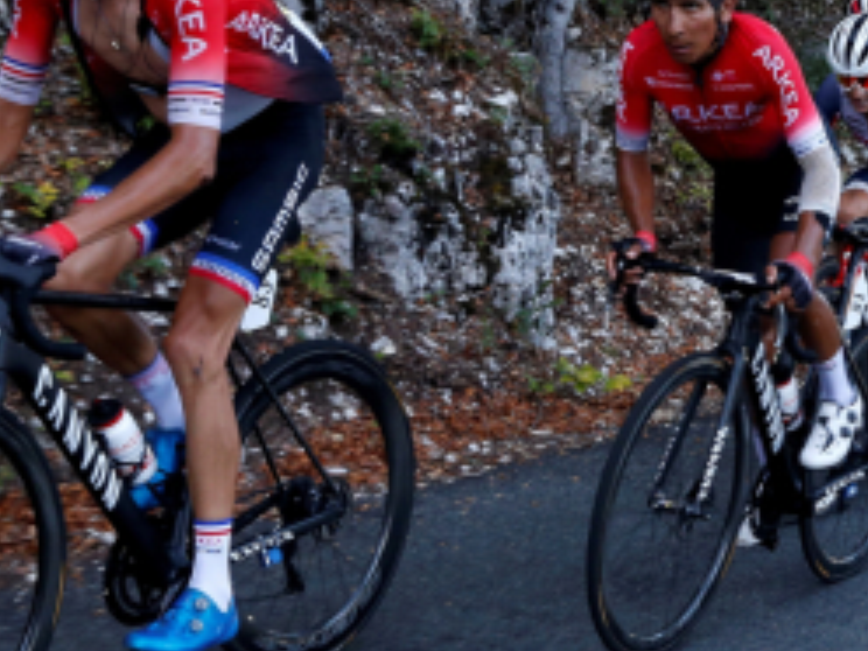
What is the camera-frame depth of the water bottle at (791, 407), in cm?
445.1
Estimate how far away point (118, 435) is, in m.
3.32
